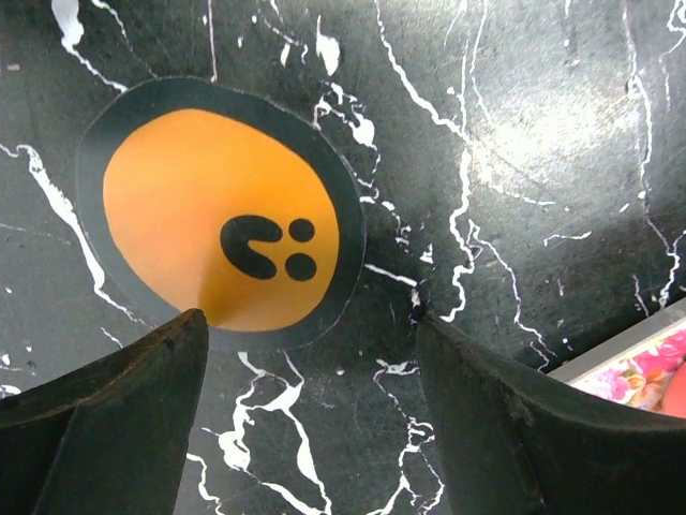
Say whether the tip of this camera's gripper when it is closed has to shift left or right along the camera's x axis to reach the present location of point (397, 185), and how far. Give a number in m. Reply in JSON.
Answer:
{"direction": "right", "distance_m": 0.026}

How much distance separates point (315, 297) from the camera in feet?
0.488

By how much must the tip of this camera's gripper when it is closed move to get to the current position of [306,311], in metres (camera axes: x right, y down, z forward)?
(-0.002, -0.002, 0.002)

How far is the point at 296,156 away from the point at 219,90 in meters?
0.027

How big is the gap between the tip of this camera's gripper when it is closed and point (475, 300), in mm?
53

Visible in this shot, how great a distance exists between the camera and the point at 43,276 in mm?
147

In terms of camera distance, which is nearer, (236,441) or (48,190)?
(48,190)

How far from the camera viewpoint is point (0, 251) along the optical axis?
143mm

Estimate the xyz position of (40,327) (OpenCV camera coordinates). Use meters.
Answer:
(-0.106, 0.025, 0.155)

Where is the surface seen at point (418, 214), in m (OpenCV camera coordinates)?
(0.022, -0.013, 0.137)

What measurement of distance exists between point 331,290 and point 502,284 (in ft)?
0.174

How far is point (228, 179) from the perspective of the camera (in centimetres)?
13.2

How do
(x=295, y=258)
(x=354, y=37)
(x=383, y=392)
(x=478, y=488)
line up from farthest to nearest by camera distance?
(x=383, y=392) → (x=295, y=258) → (x=354, y=37) → (x=478, y=488)

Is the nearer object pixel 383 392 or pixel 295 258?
pixel 295 258

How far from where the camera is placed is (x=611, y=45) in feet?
0.386

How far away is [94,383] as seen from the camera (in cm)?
8.2

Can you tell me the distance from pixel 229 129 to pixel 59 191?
0.057 m

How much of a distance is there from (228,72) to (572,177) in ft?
0.322

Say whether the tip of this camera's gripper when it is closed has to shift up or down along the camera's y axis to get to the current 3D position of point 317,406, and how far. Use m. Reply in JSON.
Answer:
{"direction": "down", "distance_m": 0.035}

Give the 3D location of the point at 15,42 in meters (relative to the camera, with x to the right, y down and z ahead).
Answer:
(-0.086, -0.057, 0.117)

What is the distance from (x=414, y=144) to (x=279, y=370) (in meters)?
0.089

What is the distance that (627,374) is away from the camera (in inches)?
6.17

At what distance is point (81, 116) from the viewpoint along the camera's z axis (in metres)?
0.125

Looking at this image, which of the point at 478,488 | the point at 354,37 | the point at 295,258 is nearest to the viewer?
the point at 478,488

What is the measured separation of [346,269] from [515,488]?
0.080 m

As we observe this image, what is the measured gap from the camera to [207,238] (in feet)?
0.460

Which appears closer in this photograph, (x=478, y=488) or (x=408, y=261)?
(x=478, y=488)
